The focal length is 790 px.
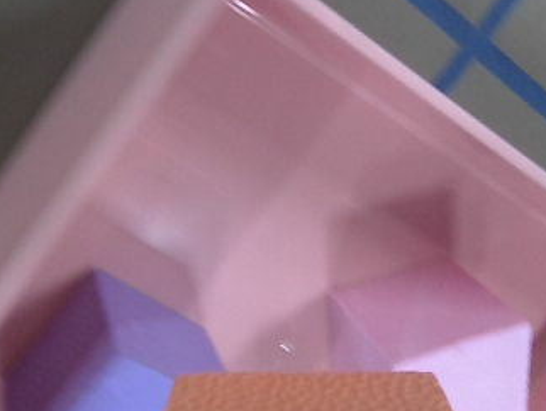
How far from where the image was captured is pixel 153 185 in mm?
310

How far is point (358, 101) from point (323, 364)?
0.418 feet

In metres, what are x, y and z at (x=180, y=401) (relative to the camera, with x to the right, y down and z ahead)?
(-0.016, 0.033, 0.137)

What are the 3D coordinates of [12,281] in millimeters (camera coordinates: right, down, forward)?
(-65, 19, 196)

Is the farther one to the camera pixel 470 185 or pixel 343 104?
pixel 470 185

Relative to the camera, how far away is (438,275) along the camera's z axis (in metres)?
0.35

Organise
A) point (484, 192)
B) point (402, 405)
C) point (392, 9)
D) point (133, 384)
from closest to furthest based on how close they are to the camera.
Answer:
point (402, 405)
point (133, 384)
point (392, 9)
point (484, 192)

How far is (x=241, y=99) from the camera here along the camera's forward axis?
307 mm

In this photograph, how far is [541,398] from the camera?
431 mm

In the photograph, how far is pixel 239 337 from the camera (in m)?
0.35

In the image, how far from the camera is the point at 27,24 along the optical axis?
26.7 cm

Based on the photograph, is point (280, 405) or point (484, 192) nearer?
point (280, 405)

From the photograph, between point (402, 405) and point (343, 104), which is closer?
point (402, 405)

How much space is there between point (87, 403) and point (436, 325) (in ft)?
0.46

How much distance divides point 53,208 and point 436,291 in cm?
19.7

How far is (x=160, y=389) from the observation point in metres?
0.27

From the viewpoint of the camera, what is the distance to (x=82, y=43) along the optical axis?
0.28 m

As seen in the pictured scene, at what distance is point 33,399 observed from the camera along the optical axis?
28.5 cm

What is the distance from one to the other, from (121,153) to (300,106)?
2.94 inches

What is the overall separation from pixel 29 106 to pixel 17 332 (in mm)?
95

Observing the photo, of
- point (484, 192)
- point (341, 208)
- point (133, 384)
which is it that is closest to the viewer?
point (133, 384)

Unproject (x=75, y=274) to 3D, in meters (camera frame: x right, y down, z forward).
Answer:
(-0.078, 0.027, 0.314)

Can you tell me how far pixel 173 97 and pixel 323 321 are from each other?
0.13 m
